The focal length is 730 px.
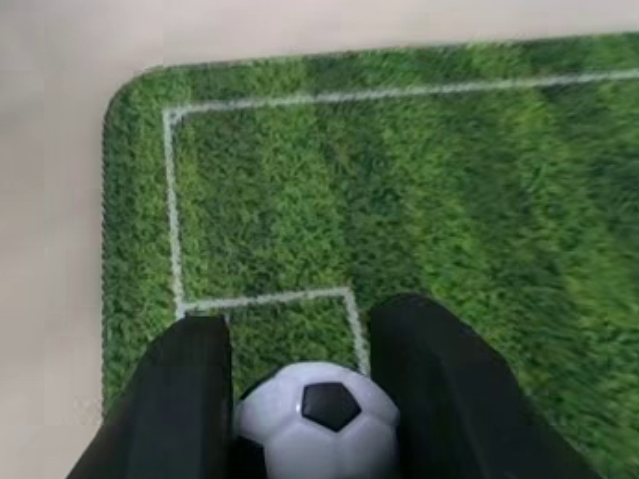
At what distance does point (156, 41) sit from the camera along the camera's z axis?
17.4 centimetres

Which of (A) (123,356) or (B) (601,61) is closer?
(A) (123,356)

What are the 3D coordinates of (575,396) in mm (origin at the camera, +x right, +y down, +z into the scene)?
(42, 26, 122)

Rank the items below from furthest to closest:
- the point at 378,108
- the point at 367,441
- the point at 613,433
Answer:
the point at 378,108 → the point at 613,433 → the point at 367,441

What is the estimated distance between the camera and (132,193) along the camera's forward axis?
143 mm

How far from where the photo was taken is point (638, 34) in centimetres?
17.9

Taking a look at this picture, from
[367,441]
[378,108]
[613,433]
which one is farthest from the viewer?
[378,108]

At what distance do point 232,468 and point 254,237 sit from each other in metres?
0.065

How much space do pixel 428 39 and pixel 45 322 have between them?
0.109 m

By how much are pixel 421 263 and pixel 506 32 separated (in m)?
0.073

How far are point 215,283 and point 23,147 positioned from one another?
0.056 meters

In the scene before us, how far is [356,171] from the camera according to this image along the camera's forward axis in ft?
0.493

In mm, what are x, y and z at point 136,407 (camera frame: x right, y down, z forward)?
(-18, 17, 71)

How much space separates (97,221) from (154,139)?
22mm

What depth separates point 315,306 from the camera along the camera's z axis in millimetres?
131

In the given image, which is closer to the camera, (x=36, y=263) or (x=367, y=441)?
(x=367, y=441)

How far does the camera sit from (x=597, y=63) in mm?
172

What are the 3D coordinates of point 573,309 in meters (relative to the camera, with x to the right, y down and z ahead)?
(0.045, 0.013, 0.133)

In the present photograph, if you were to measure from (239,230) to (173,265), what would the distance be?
1.5cm

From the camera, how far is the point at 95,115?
158 millimetres

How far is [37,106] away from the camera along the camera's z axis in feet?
0.525

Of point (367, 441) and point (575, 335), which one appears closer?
point (367, 441)

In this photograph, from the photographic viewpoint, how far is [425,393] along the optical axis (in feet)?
0.250
